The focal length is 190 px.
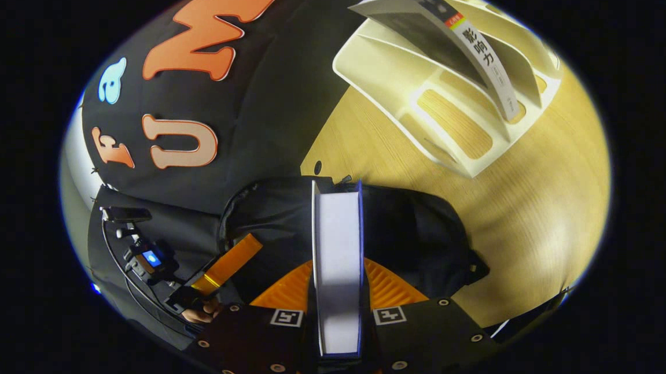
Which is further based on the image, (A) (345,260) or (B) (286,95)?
(B) (286,95)

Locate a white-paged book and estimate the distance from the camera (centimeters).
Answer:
(337,244), 12.5 centimeters

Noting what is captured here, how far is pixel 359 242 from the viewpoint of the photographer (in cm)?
12.5

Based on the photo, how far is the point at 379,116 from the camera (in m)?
0.40

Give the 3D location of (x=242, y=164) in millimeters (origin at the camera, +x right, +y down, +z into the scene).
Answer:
(-379, -107, 712)

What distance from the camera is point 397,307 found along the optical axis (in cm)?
6.4

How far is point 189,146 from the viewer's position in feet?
1.70

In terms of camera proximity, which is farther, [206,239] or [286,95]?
[206,239]

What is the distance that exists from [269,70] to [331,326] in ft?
1.98

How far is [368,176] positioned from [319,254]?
0.33 meters

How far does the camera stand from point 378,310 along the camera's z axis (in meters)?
0.07

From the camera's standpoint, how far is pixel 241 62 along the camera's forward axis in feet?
1.13

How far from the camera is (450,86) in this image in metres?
0.23

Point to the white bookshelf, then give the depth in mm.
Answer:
(452, 106), 238 mm

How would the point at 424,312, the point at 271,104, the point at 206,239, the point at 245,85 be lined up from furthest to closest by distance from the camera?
the point at 206,239 → the point at 271,104 → the point at 245,85 → the point at 424,312

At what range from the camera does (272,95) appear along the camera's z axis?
48.9cm

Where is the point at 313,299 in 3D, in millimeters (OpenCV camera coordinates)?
(-11, 72, 88)

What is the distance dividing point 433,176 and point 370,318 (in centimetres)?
27.4

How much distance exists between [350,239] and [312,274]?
0.04 metres
